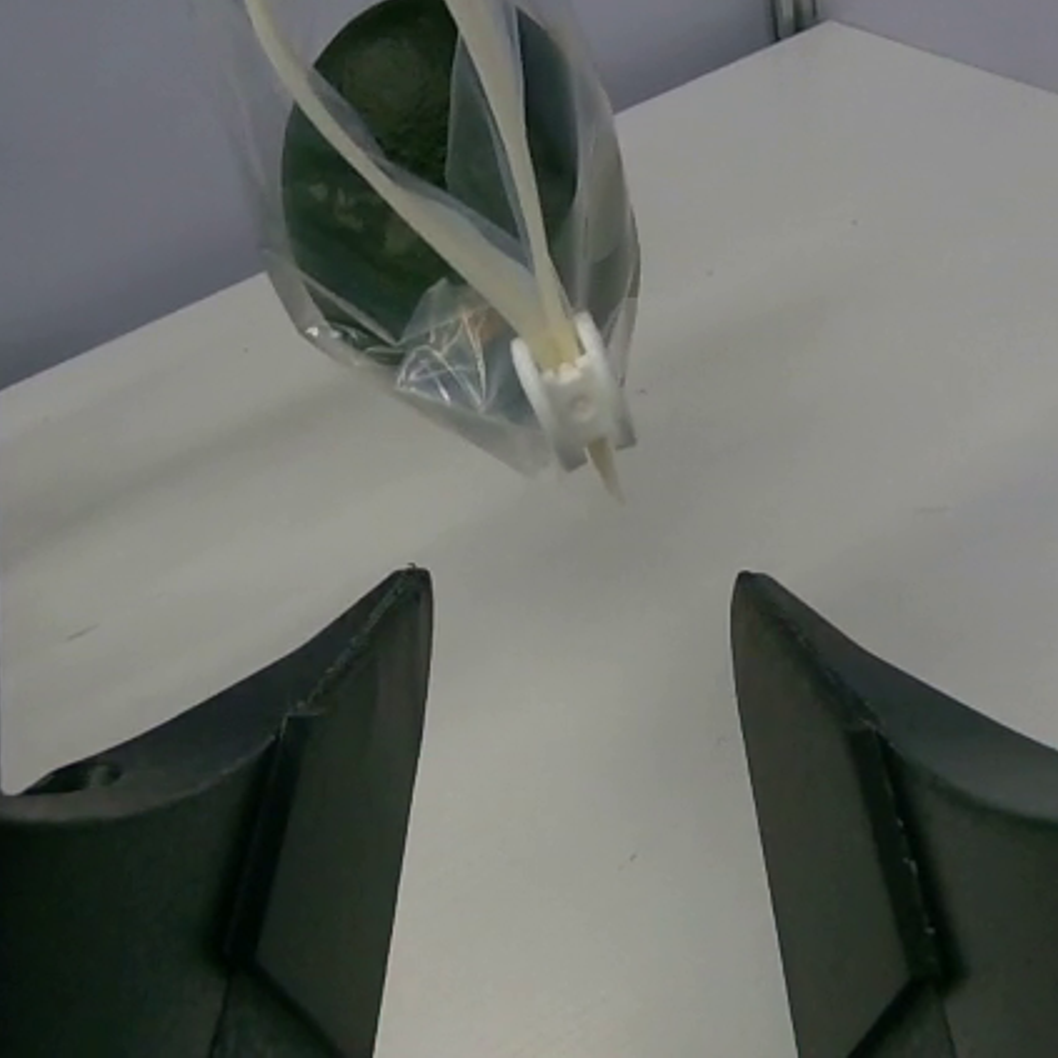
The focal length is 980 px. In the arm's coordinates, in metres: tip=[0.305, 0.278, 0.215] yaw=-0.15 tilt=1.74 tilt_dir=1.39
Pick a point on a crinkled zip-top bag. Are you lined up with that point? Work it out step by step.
Crinkled zip-top bag: at (416, 371)
Spot straight below the gripper: below the picture
Gap right in the picture: about -0.018 m
Gap up in the picture: about 0.021 m
Picture right, in the arm's axes = (cos(yaw), sin(yaw)) = (cos(-0.15), sin(-0.15)) = (0.989, -0.149)
Picture up, in the arm's axes = (-sin(yaw), cos(yaw)) = (0.149, 0.989)
Move = gap right * picture right + gap up * picture up = -0.018 * (0.989, -0.149) + 0.021 * (0.149, 0.989) = (-0.015, 0.023) m
Target = tip + move = (0.305, 0.278) + (-0.015, 0.023) = (0.290, 0.301) m
Distance to move = sqrt((-0.015)^2 + 0.023^2) = 0.027 m
Lined up (within 0.02 m)? 0.027 >= 0.02, so no
